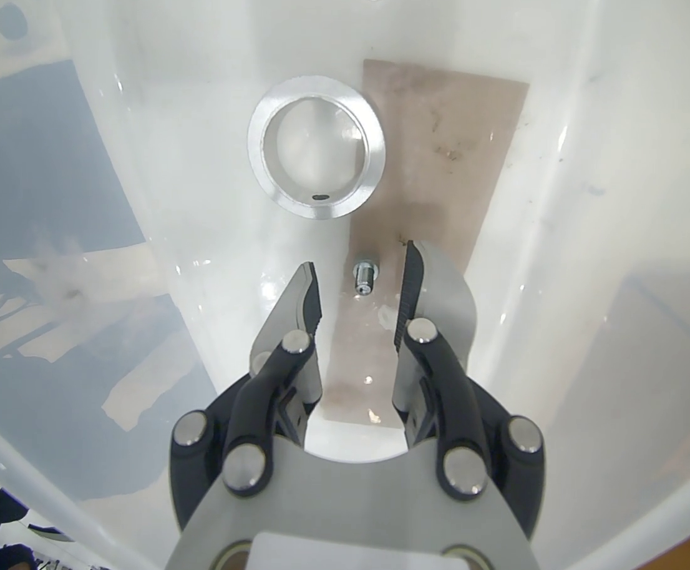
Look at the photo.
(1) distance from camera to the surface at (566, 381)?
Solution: Somewhere near 18.6 centimetres.
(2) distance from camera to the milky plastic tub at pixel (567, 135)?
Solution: Somewhere near 10.6 centimetres.
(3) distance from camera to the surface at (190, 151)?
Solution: Somewhere near 11.9 centimetres.
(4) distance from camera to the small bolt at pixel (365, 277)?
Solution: Somewhere near 13.5 centimetres.
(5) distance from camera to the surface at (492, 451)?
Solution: Somewhere near 6.9 centimetres.
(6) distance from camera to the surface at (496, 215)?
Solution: Somewhere near 12.7 centimetres.
